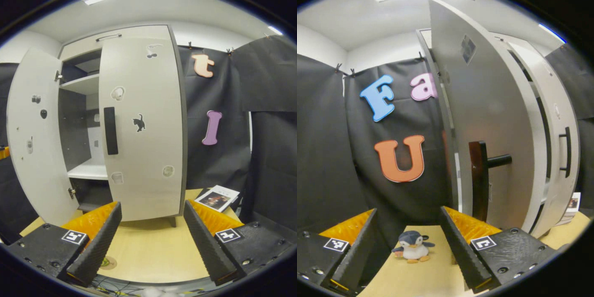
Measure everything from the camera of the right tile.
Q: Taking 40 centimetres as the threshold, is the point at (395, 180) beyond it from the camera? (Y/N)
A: Y
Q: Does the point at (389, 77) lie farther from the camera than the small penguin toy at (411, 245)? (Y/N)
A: Y
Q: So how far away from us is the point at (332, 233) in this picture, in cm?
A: The camera is 5.4 centimetres from the point at (332, 233).
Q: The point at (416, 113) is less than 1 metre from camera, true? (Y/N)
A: Y
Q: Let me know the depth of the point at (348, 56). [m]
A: Its depth is about 0.809 metres.
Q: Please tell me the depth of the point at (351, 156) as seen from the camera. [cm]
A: I'd say 75.1 centimetres.
